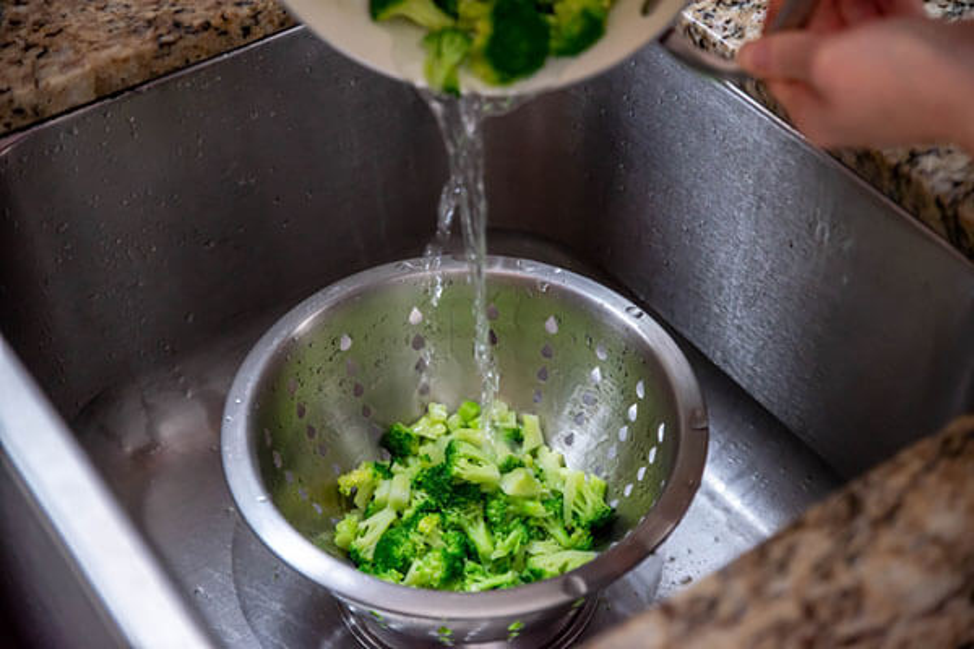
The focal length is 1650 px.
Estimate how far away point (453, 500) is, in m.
0.94
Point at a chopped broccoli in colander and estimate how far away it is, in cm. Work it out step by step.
Position in the image: (471, 505)
Endpoints: (351, 505), (607, 505)
Apparent size = 607 - 351 = 256 px
Real size ≈ 14.5 cm
Distance = focal length · real size / apparent size = 1650 · 14.5 / 256 = 93.5 cm
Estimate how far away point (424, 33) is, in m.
0.80
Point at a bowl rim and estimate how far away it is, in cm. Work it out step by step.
Position in the image: (460, 602)
Endpoints: (226, 466), (703, 456)
Apparent size = √((703 - 226)² + (466 - 456)²) = 477 px
Real size ≈ 24.1 cm
Distance = focal length · real size / apparent size = 1650 · 24.1 / 477 = 83.4 cm
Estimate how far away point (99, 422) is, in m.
1.01
